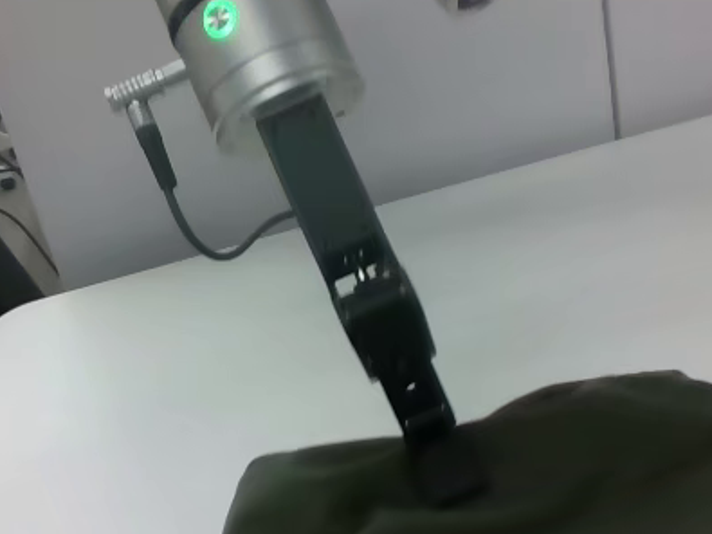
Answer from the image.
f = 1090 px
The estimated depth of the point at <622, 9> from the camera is 73 cm.
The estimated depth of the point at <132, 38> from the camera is 68 cm.
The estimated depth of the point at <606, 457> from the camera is 39 cm.
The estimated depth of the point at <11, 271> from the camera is 165 cm.
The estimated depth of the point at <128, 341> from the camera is 62 cm.
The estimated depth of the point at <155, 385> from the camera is 56 cm.
